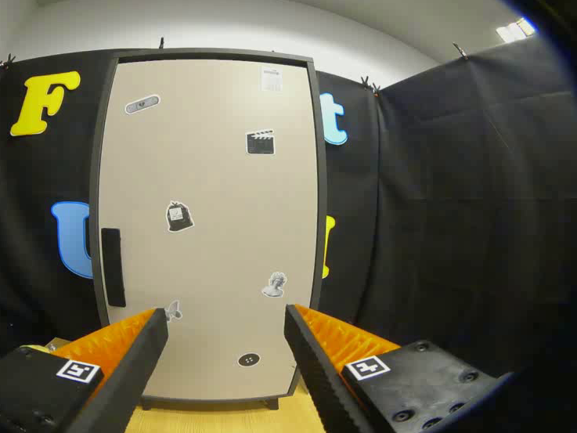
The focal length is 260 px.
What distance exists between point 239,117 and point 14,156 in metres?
0.96

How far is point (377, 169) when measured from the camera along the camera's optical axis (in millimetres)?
945

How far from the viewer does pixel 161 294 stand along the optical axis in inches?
12.51

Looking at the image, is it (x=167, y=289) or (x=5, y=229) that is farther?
(x=5, y=229)

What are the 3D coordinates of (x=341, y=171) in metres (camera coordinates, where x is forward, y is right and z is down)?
(0.897, 0.196, -0.181)

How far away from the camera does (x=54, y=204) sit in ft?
1.99

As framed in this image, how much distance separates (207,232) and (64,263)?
0.71 m

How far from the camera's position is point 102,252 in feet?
0.94

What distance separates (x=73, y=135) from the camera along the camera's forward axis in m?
0.62

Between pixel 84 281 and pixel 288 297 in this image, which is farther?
pixel 84 281

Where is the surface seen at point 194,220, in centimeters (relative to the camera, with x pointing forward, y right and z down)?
(32.9, -12.6, 0.7)

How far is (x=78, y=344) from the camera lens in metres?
0.07

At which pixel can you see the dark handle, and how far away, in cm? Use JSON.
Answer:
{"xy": [112, 266], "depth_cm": 29.2}

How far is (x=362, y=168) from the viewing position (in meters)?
0.92

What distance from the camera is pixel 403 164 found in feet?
2.80

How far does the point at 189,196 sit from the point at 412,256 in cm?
77.6

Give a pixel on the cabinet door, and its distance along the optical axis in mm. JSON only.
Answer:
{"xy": [209, 223], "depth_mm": 336}

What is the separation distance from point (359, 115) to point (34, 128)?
127.9 centimetres
